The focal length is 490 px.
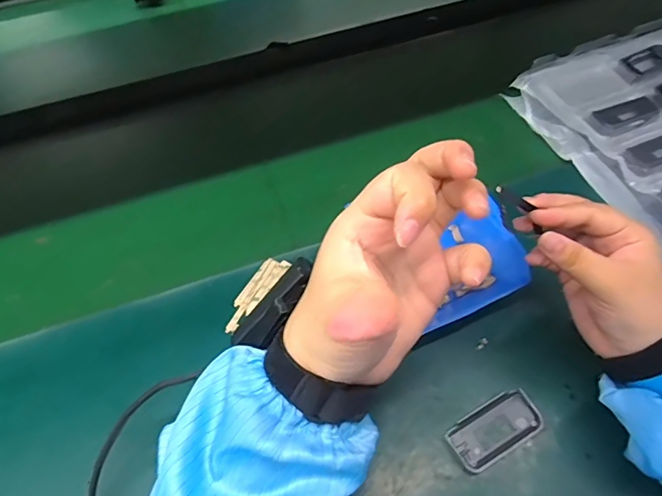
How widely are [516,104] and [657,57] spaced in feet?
0.59

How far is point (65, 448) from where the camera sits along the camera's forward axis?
41.4 centimetres

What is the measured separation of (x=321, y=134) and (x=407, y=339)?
1.698 ft

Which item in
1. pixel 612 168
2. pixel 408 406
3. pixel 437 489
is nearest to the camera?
pixel 437 489

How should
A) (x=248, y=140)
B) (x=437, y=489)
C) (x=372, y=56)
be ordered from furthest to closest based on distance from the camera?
(x=248, y=140)
(x=372, y=56)
(x=437, y=489)

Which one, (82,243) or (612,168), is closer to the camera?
(612,168)

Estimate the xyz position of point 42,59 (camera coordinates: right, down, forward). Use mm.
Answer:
(-593, -389, 1007)

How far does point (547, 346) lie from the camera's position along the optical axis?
1.456ft

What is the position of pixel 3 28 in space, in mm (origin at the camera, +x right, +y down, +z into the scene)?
(-513, -346, 769)

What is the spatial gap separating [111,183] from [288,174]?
0.39 m

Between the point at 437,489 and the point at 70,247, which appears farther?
the point at 70,247

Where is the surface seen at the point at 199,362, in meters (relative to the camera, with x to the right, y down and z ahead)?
(-0.119, 0.103, 0.448)

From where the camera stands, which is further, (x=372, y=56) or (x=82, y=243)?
(x=372, y=56)

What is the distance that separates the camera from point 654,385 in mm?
335

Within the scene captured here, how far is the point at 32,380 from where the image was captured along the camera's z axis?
0.44 m

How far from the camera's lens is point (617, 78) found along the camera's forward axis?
0.57 meters

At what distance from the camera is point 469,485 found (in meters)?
0.37

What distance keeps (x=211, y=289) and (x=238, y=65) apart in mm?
394

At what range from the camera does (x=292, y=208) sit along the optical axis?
0.58 metres

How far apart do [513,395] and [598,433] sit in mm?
70

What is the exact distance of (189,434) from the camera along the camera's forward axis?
0.873ft

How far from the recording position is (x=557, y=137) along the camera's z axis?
55.1cm

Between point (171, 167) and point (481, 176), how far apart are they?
1.655 feet
